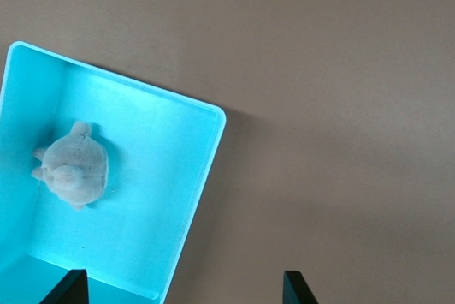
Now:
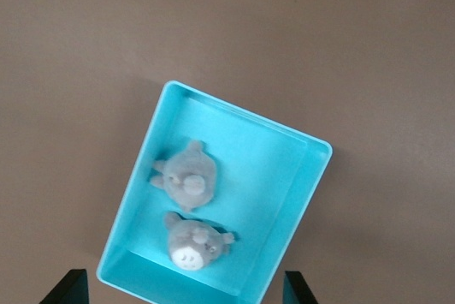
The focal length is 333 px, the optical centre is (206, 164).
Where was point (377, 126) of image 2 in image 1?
[301, 86]
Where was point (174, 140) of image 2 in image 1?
[59, 123]
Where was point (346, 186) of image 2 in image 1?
[270, 163]
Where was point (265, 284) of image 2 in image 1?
[165, 290]
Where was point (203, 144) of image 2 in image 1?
[94, 125]
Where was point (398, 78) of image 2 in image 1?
[322, 23]
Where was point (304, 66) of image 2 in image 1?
[205, 17]
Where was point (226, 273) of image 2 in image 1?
[141, 274]
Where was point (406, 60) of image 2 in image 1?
out of view
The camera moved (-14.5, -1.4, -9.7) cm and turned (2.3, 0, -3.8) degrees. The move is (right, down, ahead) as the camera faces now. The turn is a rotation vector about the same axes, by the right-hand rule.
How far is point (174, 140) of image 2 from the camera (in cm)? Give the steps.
Match in image 1: (59, 123)
Lens distortion: small
With the camera's turn undone = (59, 123) rotated by (-2.3, 0, 3.8) degrees = (62, 127)
Parallax in x = 62 - 174 = -112 px
Pixels from centre = 62 - 206 = -144 px
Depth = (focal length × move right - pixels from centre × move ahead) / parallax = (333 × (-14.5) - (-144) × (-9.7)) / (-112) = (-4828.5 - 1396.8) / (-112) = -6225.3 / (-112) = 55.6 cm
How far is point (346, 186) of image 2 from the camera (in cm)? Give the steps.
Match in image 1: (270, 163)
Lens distortion: small
With the camera's turn undone = (270, 163) rotated by (-2.3, 0, 3.8) degrees = (270, 181)
Parallax in x = 270 - 346 = -76 px
Pixels from centre = 270 - 206 = 64 px
Depth = (focal length × move right - pixels from centre × move ahead) / parallax = (333 × (-14.5) - 64 × (-9.7)) / (-76) = (-4828.5 - (-620.8)) / (-76) = -4207.7 / (-76) = 55.4 cm
